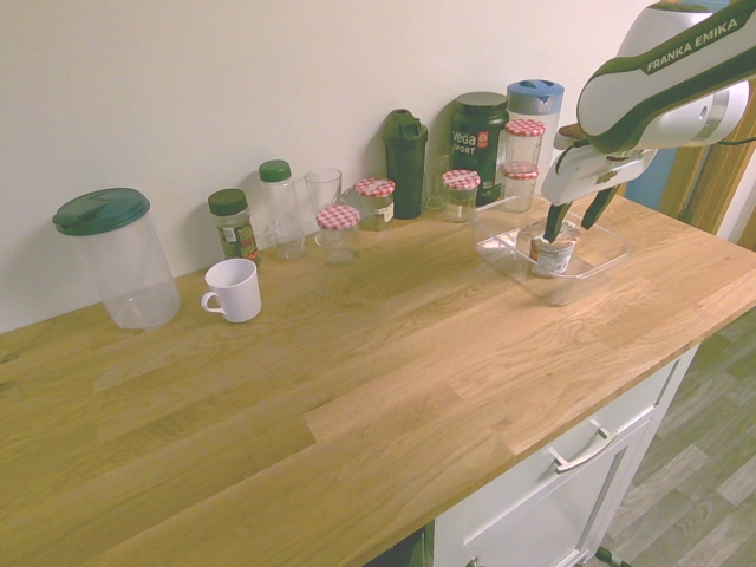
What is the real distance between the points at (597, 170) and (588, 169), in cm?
2.2
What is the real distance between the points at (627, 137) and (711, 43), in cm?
11.3
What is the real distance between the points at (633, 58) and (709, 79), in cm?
9.0
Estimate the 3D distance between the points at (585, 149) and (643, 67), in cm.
18.9
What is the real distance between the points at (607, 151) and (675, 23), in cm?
16.0
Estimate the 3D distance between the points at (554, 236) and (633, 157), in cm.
16.0
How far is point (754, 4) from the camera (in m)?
0.365
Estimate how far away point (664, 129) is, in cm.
49.9
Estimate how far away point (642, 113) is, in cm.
46.8
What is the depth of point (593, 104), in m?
0.510
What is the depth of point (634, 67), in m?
0.467
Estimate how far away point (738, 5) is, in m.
0.376
